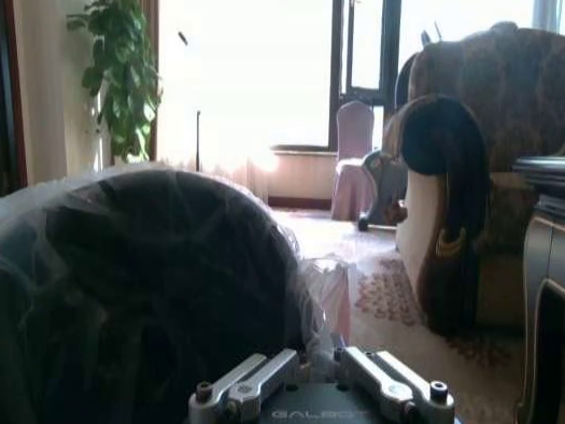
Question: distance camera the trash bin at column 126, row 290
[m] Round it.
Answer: Around 0.2 m.

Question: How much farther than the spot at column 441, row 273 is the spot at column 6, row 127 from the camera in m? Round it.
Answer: Around 2.1 m.

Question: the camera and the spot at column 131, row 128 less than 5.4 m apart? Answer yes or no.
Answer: Yes.

